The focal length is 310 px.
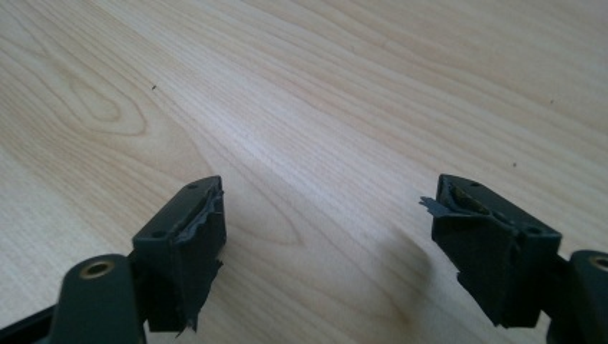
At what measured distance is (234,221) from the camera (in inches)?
4.24

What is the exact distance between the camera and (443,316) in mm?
98

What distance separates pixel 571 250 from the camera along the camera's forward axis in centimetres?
11.4

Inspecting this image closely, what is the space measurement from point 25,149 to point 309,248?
4.38 inches

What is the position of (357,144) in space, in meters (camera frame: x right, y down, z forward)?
(0.023, -0.012, 0.130)

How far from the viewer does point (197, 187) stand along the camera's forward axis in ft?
0.27

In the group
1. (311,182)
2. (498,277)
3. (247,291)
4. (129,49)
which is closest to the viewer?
(498,277)

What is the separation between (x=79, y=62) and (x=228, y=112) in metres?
0.07

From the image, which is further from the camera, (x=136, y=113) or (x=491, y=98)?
(x=491, y=98)

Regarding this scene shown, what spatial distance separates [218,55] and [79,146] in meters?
0.07

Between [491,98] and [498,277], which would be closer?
[498,277]

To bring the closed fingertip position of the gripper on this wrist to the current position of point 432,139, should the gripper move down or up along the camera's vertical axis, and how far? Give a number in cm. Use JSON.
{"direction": "up", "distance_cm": 2.1}

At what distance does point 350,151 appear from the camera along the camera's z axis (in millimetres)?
128

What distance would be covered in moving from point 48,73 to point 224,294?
0.13 meters

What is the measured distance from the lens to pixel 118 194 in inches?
4.30

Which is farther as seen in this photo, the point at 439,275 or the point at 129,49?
the point at 129,49

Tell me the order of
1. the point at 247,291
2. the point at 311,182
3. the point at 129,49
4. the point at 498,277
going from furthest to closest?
the point at 129,49 → the point at 311,182 → the point at 247,291 → the point at 498,277

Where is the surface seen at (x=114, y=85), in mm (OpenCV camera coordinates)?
(-83, -38, 136)

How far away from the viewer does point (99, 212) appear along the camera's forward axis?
0.345 ft

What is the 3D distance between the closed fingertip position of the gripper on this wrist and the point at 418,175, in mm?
39

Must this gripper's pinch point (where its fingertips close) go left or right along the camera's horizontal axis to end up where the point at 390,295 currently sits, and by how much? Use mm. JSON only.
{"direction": "right", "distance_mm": 19}

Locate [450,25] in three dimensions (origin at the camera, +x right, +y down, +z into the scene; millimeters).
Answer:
(87, -87, 183)

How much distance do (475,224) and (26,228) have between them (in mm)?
133

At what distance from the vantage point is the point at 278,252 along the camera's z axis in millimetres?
104

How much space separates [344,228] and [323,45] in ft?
0.33

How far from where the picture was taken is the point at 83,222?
0.10 m

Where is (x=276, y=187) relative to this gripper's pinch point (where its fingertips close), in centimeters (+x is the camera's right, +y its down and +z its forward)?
(-1.9, -0.1, 0.4)
